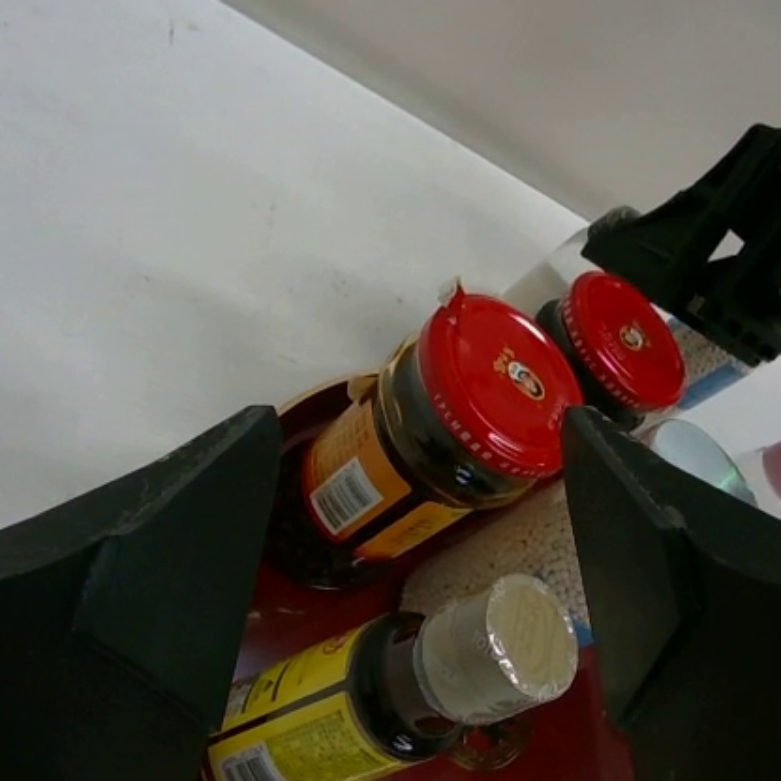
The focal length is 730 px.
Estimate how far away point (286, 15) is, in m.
0.545
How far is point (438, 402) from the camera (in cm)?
22.2
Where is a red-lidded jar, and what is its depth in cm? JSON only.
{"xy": [457, 428], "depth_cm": 21.9}
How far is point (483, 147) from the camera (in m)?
0.637
